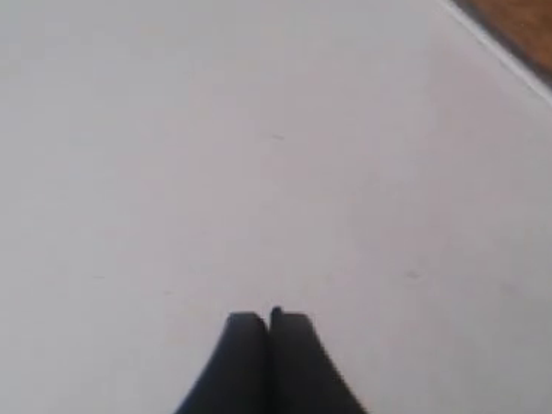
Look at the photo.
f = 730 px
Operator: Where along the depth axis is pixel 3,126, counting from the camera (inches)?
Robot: 19.9
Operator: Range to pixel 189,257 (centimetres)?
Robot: 40.5
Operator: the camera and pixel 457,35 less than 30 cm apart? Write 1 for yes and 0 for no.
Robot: 0
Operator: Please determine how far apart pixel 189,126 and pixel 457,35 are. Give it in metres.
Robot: 0.195
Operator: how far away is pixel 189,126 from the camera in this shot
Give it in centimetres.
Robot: 48.0
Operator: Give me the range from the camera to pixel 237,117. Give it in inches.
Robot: 18.9
